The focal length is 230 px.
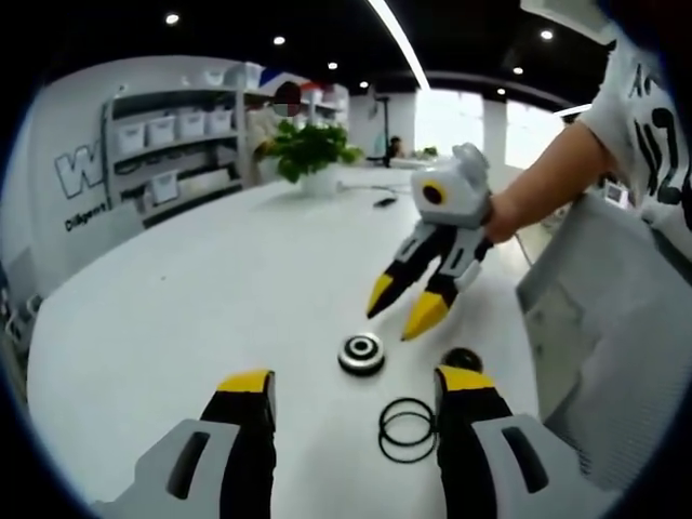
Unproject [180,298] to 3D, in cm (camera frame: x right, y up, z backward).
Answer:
(-27.1, -5.3, -28.6)

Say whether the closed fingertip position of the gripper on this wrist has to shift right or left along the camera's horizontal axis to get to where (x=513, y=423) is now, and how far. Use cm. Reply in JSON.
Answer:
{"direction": "right", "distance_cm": 5.0}

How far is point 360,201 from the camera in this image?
0.74 m

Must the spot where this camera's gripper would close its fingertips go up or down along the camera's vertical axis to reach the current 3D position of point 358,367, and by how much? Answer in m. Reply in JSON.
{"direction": "down", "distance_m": 0.027}

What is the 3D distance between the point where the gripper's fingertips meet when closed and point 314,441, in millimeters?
82

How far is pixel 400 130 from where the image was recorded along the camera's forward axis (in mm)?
4389

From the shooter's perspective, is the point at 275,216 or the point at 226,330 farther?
the point at 275,216

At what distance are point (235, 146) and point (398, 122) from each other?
3.67m

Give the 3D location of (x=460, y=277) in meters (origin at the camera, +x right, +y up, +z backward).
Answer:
(0.097, -0.011, -0.191)

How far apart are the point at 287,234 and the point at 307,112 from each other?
11.172 ft

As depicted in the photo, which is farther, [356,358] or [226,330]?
[226,330]

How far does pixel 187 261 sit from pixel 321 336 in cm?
37.0

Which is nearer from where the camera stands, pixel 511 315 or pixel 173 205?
pixel 511 315

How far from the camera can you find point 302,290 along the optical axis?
31.1 cm

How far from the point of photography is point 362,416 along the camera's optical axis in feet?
0.51

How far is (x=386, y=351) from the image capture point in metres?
0.21

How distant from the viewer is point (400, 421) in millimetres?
149

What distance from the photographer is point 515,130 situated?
10.424 feet

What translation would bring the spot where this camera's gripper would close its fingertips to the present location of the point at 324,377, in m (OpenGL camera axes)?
(-0.028, -0.043, -0.074)

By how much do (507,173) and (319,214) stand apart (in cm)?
478.1

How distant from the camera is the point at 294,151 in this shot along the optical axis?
0.72 m

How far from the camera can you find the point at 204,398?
0.15 m

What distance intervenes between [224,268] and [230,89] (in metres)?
2.40

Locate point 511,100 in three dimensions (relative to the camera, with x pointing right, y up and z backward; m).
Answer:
(3.277, 3.395, -2.920)

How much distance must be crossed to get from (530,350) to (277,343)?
0.28 meters

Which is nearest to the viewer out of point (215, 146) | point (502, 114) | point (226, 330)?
point (226, 330)

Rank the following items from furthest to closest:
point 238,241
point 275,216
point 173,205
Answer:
point 173,205 > point 275,216 > point 238,241
